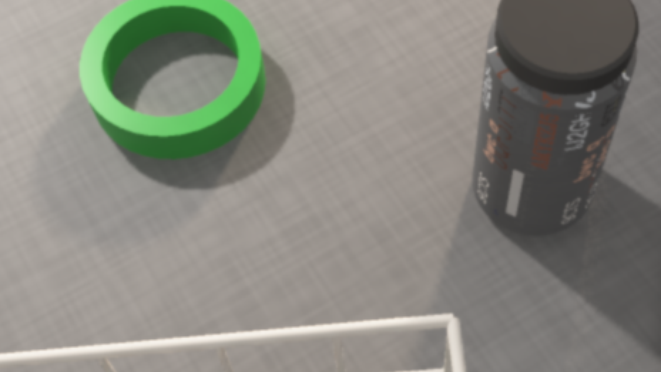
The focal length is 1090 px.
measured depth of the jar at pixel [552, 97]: 46.6 cm.
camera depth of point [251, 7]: 66.3 cm.
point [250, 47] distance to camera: 61.8 cm.
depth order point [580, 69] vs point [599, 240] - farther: Point [599, 240].
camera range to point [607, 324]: 54.8 cm.
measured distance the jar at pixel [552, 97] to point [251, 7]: 25.3 cm.
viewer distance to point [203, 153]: 61.3 cm.
